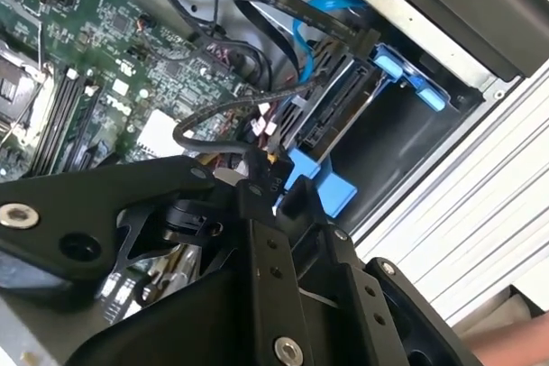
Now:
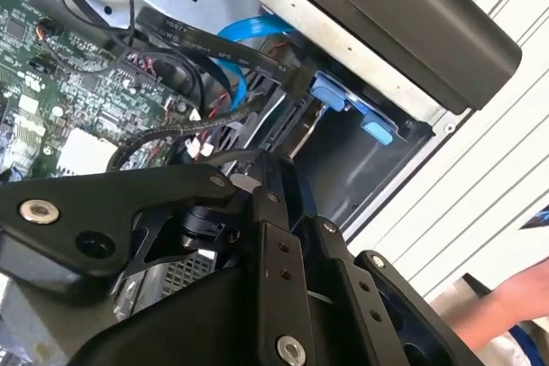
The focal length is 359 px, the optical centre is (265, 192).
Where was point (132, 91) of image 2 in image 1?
[208, 77]
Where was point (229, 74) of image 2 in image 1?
[300, 53]
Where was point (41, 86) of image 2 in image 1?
[133, 71]
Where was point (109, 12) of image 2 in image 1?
[195, 10]
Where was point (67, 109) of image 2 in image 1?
[151, 92]
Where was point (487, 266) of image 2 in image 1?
[539, 282]
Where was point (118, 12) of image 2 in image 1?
[202, 10]
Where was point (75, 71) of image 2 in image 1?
[162, 59]
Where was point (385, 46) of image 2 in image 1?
[442, 17]
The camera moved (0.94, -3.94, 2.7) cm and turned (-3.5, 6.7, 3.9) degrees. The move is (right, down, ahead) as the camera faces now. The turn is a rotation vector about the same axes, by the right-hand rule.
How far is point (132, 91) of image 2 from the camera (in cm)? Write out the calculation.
Match in image 1: (208, 77)
Lens distortion: small
Without the rotation = (208, 77) rotated by (3.5, -6.7, -3.9) degrees = (153, 55)
Parallax in y = 55 − 91 = -36 px
Pixels from centre = 55 − 192 = -137 px
Depth = (focal length × move down − pixels from centre × move ahead) ÷ parallax = (359 × (-3.94) − (-137) × 2.7) ÷ (-36) = (-1414.46 − (-369.9)) ÷ (-36) = -1044.56 ÷ (-36) = 29.0 cm
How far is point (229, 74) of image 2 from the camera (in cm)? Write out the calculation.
Match in image 1: (300, 53)
Lens distortion: small
Without the rotation = (300, 53) rotated by (3.5, -6.7, -3.9) degrees = (248, 27)
Parallax in y = 27 − 74 = -47 px
Pixels from centre = 27 − 192 = -165 px
Depth = (focal length × move down − pixels from centre × move ahead) ÷ parallax = (359 × (-3.94) − (-165) × 2.7) ÷ (-47) = (-1414.46 − (-445.5)) ÷ (-47) = -968.96 ÷ (-47) = 20.6 cm
